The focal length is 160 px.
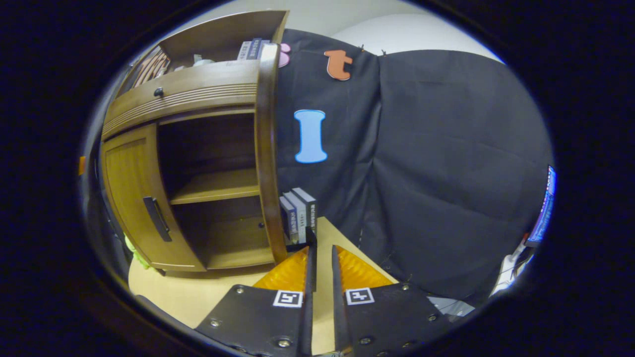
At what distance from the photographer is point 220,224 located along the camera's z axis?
0.56m

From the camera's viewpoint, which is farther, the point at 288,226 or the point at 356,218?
the point at 356,218

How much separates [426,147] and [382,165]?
0.30m

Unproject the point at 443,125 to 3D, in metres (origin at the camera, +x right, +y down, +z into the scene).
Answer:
(0.620, -0.321, 0.557)

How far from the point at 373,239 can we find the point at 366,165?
55.4cm

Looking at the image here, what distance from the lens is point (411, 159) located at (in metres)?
0.73

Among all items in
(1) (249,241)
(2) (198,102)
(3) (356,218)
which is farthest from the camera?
(3) (356,218)

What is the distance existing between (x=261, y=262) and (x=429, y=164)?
862mm

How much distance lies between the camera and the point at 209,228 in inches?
20.28

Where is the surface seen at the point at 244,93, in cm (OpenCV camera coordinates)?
(-15.8, -21.5, 26.2)

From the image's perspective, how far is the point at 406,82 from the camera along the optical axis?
0.66 m

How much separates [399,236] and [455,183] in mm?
471

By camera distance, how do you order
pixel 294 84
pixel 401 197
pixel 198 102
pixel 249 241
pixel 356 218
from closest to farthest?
pixel 198 102, pixel 249 241, pixel 294 84, pixel 401 197, pixel 356 218

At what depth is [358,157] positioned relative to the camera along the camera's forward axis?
0.88 metres

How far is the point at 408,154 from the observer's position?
747 millimetres

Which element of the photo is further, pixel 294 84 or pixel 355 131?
pixel 355 131

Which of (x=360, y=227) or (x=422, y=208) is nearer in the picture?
(x=422, y=208)

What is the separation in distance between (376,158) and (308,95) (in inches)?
22.28

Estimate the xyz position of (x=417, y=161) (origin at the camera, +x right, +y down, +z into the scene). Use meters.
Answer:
(0.516, -0.121, 0.709)

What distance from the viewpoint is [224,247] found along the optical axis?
434mm

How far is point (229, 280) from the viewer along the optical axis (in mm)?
370

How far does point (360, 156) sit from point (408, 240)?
2.055 ft

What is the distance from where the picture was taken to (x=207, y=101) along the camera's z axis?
0.23 meters
